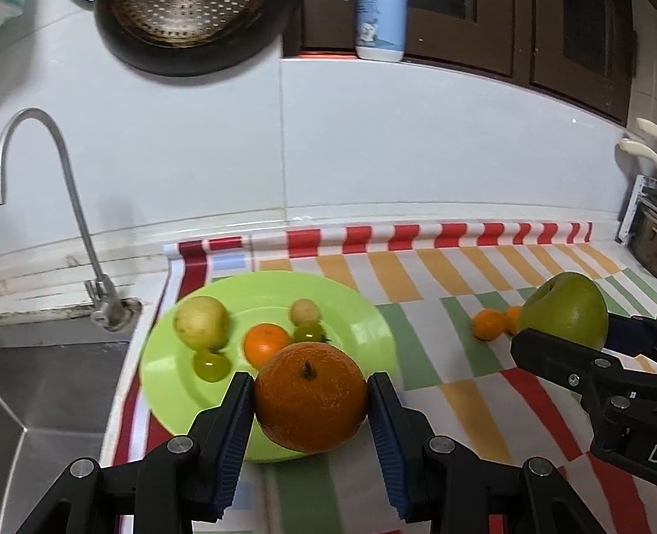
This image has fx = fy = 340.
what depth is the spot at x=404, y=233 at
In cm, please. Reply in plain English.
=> Looking through the camera, the spot at x=404, y=233 is about 44.3 cm away.
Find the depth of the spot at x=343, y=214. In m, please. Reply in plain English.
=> The estimated depth of the spot at x=343, y=214 from the camera is 0.445 m.
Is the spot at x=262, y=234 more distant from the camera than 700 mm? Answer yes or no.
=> No
